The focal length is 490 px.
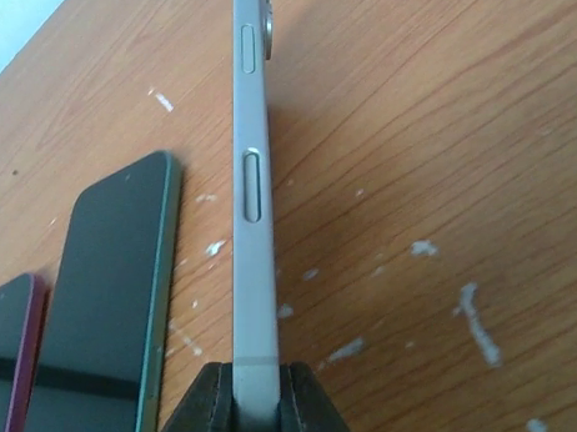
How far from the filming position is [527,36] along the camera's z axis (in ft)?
0.475

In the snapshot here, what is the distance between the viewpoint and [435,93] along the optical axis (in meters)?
0.155

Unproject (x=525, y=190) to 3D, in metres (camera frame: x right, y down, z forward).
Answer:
(0.059, -0.006, 0.126)

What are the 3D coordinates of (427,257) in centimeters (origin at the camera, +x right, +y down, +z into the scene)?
(3.7, 1.1, 13.3)

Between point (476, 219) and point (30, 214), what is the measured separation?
0.258 m

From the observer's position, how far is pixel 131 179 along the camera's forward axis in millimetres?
215

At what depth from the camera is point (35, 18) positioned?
450mm

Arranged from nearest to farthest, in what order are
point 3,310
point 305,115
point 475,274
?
1. point 475,274
2. point 305,115
3. point 3,310

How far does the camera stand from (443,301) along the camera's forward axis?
4.95 inches

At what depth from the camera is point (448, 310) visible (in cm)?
12.4

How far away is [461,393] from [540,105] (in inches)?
3.05

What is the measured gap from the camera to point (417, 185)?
0.474 feet

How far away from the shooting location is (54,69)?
375mm

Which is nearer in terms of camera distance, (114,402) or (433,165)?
(433,165)

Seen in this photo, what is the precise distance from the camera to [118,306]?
184mm

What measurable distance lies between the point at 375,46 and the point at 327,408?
14.1 centimetres

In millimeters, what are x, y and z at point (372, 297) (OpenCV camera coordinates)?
(23, 23, 137)

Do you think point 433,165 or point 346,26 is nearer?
point 433,165

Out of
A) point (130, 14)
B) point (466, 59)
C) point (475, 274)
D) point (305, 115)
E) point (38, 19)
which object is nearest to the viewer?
point (475, 274)

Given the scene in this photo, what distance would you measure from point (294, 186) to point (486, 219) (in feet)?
0.216

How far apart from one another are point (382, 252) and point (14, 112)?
1.208 feet

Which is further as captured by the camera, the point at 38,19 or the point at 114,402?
the point at 38,19
